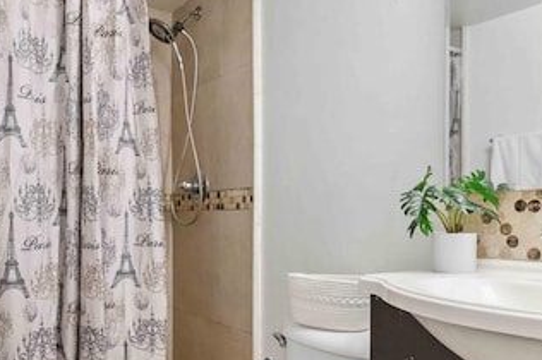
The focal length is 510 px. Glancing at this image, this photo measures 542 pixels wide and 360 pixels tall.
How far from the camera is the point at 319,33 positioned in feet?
5.91

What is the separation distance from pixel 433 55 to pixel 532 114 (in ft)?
1.04

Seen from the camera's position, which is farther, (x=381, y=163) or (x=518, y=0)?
(x=381, y=163)

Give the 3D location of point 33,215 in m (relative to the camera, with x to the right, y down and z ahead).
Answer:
(-0.79, 0.12, 1.64)

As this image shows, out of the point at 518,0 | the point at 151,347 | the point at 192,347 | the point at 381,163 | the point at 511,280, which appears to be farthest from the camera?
the point at 192,347

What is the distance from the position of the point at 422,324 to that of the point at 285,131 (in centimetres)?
117

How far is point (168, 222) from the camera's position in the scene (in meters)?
2.64

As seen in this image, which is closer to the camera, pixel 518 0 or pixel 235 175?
pixel 518 0

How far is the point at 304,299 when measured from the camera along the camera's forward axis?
134 centimetres

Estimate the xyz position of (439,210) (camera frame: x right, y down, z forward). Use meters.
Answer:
(0.42, 0.08, 1.35)

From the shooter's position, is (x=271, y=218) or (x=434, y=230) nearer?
(x=434, y=230)

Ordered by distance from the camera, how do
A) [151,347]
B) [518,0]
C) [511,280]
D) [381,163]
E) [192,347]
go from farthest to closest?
[192,347] > [151,347] > [381,163] > [518,0] > [511,280]

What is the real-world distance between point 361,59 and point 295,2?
0.42 m

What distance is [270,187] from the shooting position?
198 centimetres

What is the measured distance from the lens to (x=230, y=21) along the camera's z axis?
2.24 m

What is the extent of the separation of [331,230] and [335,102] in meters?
0.41

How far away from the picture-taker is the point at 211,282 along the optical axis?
2266 millimetres

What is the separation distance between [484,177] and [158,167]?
1.14m

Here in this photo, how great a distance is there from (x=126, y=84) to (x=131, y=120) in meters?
0.13

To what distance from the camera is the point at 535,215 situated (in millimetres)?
1215

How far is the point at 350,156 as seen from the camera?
5.41 ft

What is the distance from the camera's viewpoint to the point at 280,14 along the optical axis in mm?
1985

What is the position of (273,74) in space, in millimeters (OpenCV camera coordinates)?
(0, -382, 1996)
